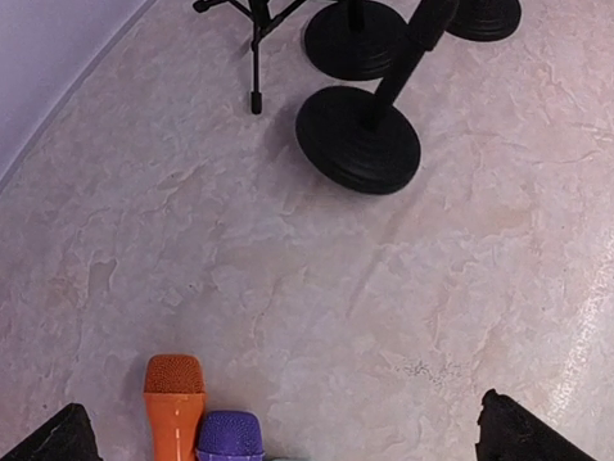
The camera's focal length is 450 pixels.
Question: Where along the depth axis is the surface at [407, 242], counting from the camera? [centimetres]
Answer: 36.7 cm.

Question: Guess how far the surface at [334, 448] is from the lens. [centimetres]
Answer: 31.4 cm.

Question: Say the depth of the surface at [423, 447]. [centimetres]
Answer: 30.6 cm.

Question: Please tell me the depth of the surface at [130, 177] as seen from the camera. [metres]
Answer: 0.425 m.

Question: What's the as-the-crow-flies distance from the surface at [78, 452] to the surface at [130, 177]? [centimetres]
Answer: 37.5 cm.

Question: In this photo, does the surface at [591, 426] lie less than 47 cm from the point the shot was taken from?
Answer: Yes.

